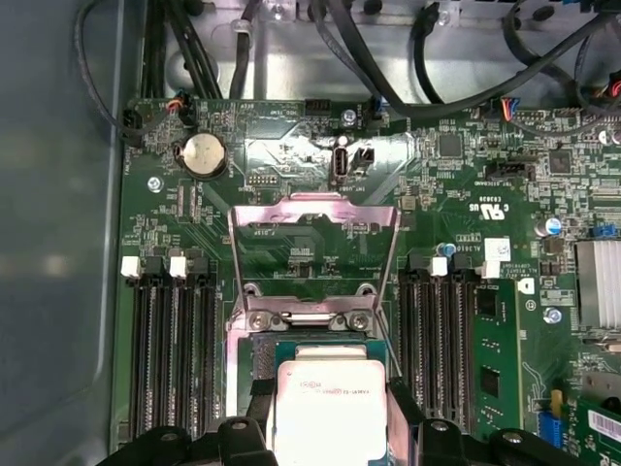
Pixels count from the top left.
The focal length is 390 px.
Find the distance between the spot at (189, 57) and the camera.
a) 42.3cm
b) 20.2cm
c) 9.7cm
b)
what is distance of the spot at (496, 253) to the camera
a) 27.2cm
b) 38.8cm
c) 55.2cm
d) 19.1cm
d)
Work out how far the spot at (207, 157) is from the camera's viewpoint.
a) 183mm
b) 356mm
a)
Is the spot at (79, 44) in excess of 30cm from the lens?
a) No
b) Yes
a)
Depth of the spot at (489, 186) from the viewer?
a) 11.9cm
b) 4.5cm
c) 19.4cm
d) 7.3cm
c)
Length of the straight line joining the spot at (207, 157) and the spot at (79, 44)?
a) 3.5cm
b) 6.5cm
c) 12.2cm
b)
